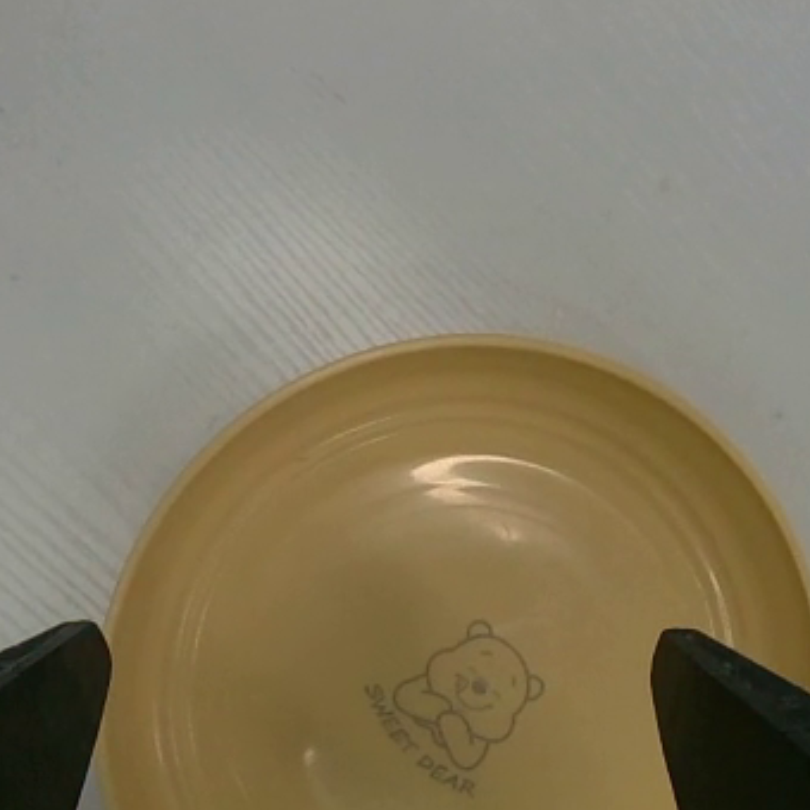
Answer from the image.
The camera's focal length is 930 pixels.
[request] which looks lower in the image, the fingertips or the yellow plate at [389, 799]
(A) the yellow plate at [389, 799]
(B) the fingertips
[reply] (A) the yellow plate at [389, 799]
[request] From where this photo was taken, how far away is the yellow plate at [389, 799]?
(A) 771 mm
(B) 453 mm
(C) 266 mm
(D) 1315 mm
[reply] (C) 266 mm
